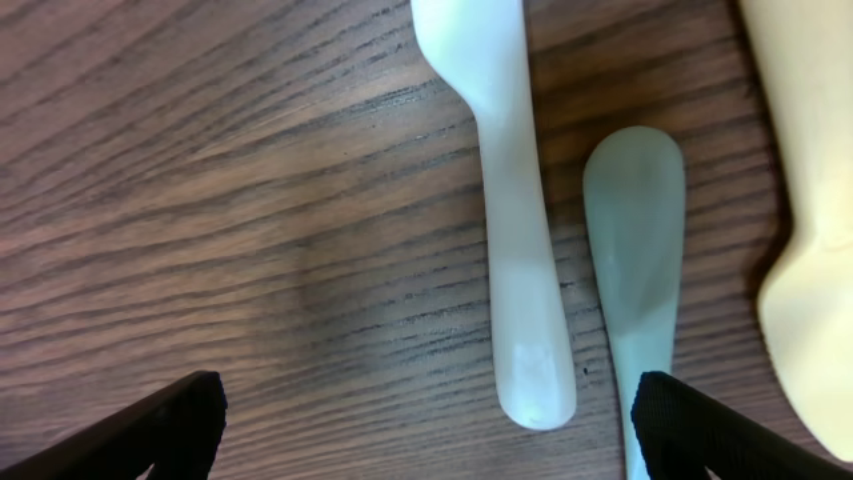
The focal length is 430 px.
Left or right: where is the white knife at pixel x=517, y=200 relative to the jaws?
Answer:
right
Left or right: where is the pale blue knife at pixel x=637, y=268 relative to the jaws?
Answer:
right
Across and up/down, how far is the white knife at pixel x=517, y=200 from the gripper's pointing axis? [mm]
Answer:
right 24 mm, up 35 mm
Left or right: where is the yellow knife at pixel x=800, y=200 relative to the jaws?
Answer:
right
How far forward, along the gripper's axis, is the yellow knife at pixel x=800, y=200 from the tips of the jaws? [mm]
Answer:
21 mm
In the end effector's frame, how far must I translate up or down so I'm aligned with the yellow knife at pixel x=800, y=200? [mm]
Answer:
up 38 mm
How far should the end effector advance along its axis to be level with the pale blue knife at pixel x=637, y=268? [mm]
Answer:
23 mm
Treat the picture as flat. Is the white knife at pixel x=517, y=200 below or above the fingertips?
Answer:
above
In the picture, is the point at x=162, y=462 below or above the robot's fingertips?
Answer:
below
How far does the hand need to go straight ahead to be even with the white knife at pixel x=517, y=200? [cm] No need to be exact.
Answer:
3 cm
